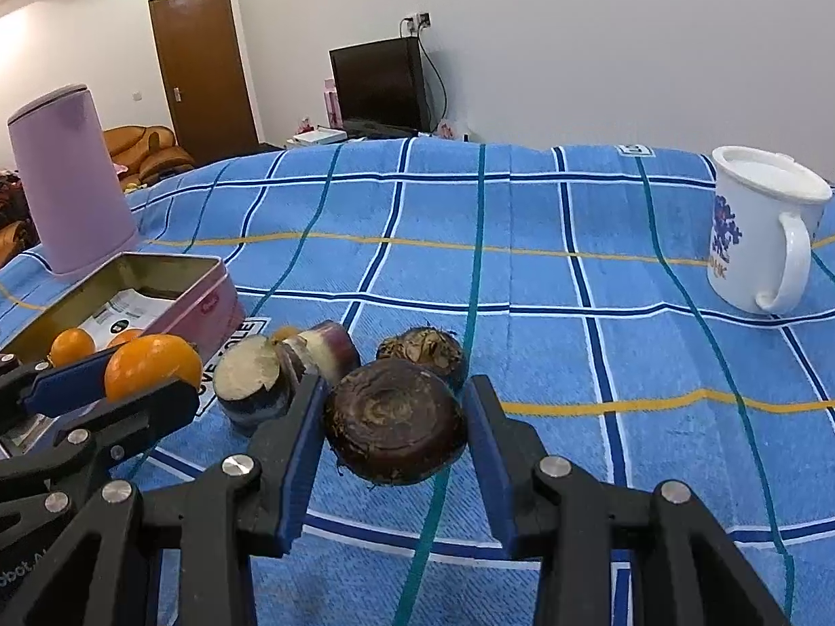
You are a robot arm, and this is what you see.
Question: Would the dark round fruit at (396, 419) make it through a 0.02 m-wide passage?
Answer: No.

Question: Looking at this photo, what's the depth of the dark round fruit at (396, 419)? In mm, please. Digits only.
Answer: 107

